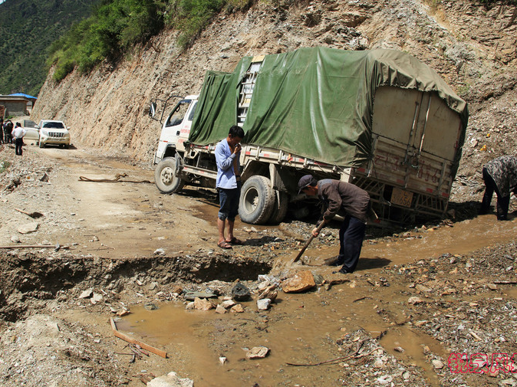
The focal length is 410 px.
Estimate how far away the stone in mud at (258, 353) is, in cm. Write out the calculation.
Endpoints: (246, 353), (269, 351)
Actual span ≈ 19.1 cm
Apparent span = √((269 - 246)² + (353 - 351)²) = 23 px
Distance from the camera = focal length × actual span / apparent span = 410 × 19.1 / 23 = 340.5 cm
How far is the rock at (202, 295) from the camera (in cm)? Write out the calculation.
Endpoints: (184, 296), (216, 295)
Actual span ≈ 35.9 cm
Apparent span = √((216 - 184)² + (296 - 295)²) = 32 px
Distance from the camera = focal length × actual span / apparent span = 410 × 35.9 / 32 = 460.0 cm
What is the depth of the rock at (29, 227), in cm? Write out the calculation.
Endpoints: (17, 230), (38, 225)
Actual span ≈ 30.7 cm
Apparent span = √((38 - 17)² + (230 - 225)²) = 22 px
Distance from the camera = focal length × actual span / apparent span = 410 × 30.7 / 22 = 572.1 cm
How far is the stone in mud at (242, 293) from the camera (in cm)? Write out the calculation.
Endpoints: (231, 293), (251, 293)
Actual span ≈ 22.3 cm
Apparent span = 251 - 231 = 20 px
Distance from the camera = focal length × actual span / apparent span = 410 × 22.3 / 20 = 457.1 cm
